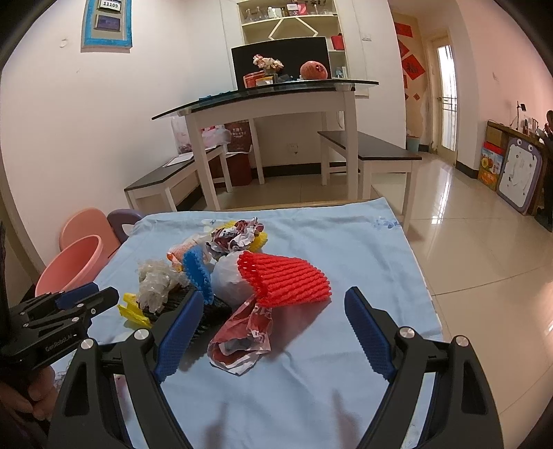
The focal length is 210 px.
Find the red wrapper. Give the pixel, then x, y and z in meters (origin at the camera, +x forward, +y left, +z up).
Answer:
(245, 331), at (0.170, 0.026, -0.084)

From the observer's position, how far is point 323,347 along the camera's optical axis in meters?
0.173

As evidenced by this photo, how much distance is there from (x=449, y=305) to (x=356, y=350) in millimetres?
876

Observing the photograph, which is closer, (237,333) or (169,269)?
(237,333)

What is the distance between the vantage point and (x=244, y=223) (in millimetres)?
305

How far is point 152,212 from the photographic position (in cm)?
121.8

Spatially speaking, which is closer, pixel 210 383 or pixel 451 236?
pixel 210 383

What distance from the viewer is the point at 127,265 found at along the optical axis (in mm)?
317

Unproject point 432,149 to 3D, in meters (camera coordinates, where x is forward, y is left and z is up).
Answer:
(2.449, -2.444, 1.327)

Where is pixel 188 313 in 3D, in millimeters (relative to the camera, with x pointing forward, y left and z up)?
(89, 40, -37)

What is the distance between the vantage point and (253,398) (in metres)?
0.139

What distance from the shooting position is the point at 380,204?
1.133ft

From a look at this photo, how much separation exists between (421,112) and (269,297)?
11.726ft

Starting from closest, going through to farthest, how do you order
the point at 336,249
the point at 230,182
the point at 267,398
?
the point at 267,398, the point at 336,249, the point at 230,182

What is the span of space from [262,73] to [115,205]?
4.308ft

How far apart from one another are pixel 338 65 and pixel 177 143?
1.546 metres

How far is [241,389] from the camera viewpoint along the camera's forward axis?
0.147 m

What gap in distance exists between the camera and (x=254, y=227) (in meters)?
0.256

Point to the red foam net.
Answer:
(286, 279)
